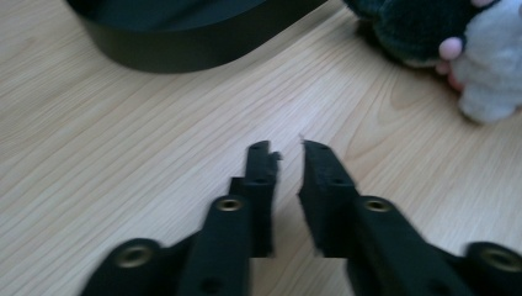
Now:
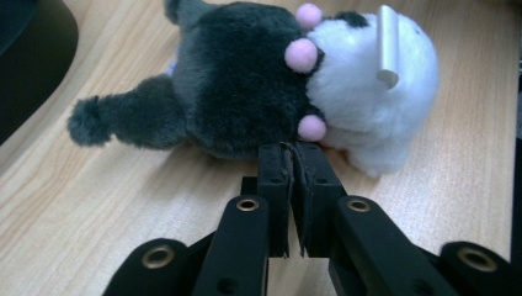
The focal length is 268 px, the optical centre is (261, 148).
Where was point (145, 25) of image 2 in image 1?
out of view
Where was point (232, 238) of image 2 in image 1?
on the gripper
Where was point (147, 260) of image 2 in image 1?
on the gripper
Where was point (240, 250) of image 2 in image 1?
on the gripper
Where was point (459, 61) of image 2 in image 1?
out of view
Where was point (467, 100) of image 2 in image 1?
out of view
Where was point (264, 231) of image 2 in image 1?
on the gripper
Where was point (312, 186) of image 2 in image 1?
on the gripper
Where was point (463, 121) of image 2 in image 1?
out of view
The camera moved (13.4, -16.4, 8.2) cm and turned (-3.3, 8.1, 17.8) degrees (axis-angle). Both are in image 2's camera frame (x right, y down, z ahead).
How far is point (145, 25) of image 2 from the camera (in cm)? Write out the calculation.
Match in image 1: out of view, so can't triangulate
Depth by eye ≈ 17.3 cm
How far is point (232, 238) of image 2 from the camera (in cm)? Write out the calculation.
Match in image 1: it moves with the camera, so can't triangulate
Depth by eye ≈ 5.6 cm
